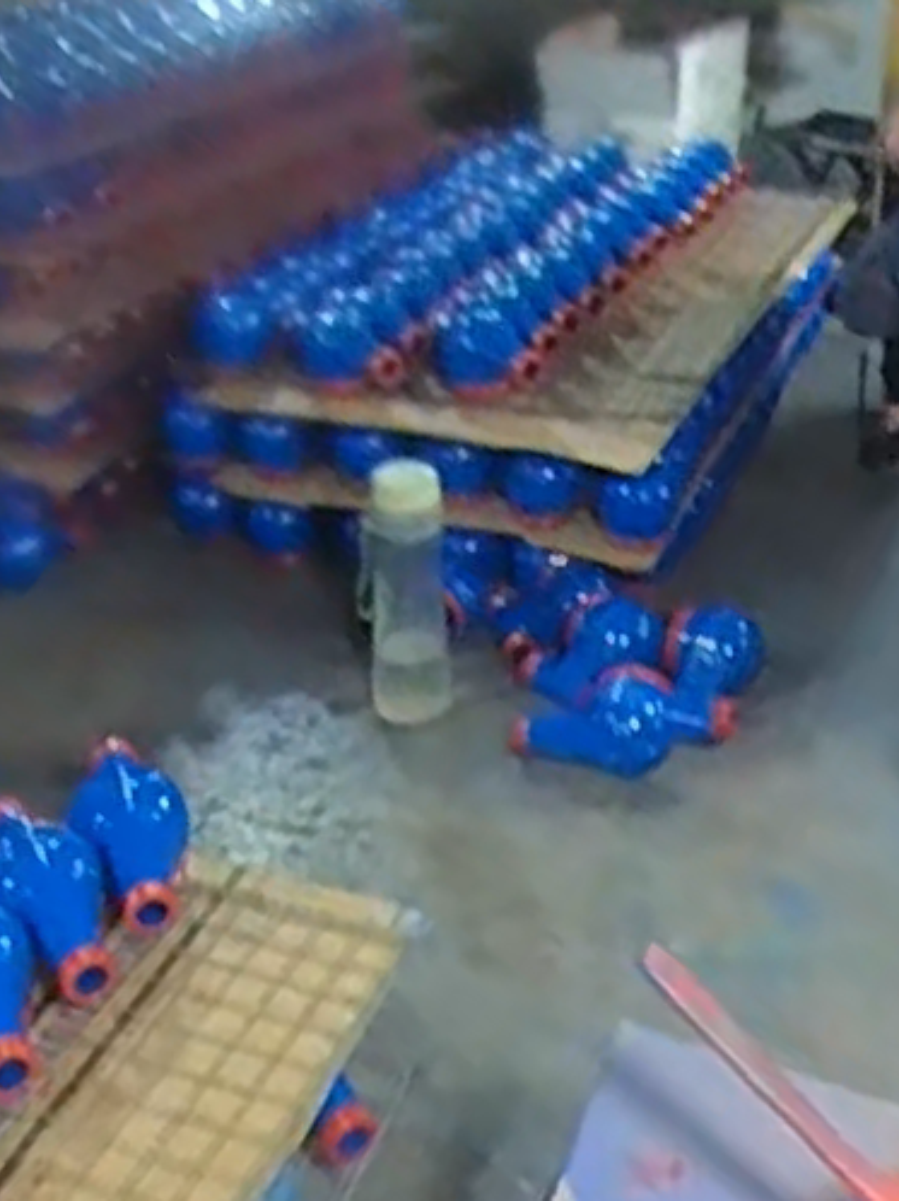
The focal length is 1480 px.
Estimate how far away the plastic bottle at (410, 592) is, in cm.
154.8
